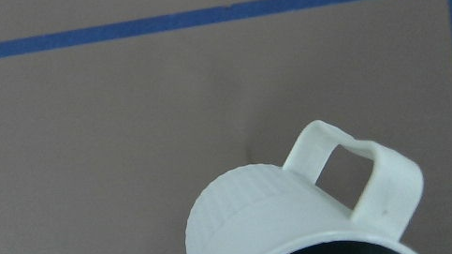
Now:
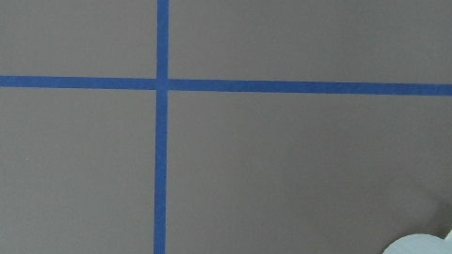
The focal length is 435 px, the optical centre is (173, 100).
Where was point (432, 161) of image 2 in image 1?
[186, 119]
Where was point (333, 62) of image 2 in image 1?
[28, 9]
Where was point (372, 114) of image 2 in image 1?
[95, 70]
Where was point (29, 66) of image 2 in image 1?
out of view
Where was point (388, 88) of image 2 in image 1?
[109, 31]
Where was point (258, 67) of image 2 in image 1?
out of view
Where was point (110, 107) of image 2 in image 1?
out of view
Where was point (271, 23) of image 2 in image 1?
out of view
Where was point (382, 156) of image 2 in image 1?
[118, 123]
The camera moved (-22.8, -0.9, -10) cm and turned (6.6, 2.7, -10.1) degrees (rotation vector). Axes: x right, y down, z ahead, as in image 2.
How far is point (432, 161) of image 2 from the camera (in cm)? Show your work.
Match in image 1: (186, 119)
Lens distortion: small
With the camera's turn undone = (186, 119) rotated by (-6.6, -2.7, 10.1) degrees = (158, 170)
Shift in x = 158 − 432 = -274 px
Pixels from centre = 158 − 173 = -15 px
Depth = (focal length × move right − pixels from centre × move ahead) / shift = (435 × (-22.8) − (-15) × (-10)) / (-274) = (-9918 − 150) / (-274) = -10068 / (-274) = 36.7 cm
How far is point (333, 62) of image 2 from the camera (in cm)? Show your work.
Match in image 1: (28, 9)
Lens distortion: small
With the camera's turn undone = (28, 9) rotated by (-6.6, -2.7, 10.1) degrees = (22, 33)
Shift in x = 22 − 333 = -311 px
Pixels from centre = 22 − 173 = -151 px
Depth = (focal length × move right − pixels from centre × move ahead) / shift = (435 × (-22.8) − (-151) × (-10)) / (-311) = (-9918 − 1510) / (-311) = -11428 / (-311) = 36.7 cm
